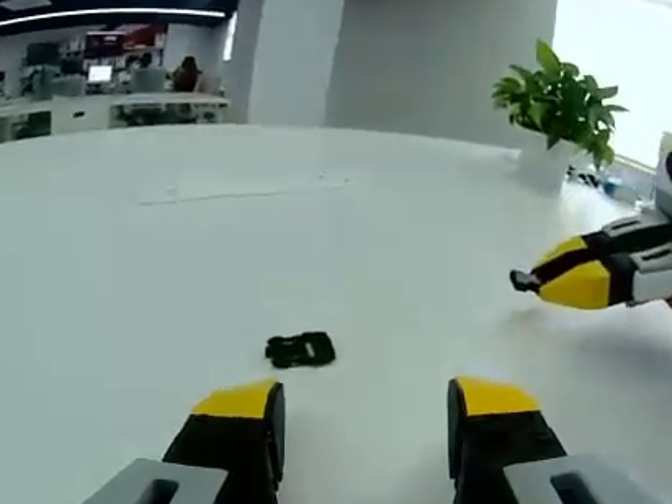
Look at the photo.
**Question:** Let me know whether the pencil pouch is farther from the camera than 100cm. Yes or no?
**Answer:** no pencil pouch in view

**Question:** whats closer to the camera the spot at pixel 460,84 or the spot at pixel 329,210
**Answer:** spot at pixel 329,210

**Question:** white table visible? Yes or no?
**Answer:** yes

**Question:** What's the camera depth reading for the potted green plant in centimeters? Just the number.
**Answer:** 66.0

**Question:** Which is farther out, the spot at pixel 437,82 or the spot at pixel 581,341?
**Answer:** spot at pixel 437,82

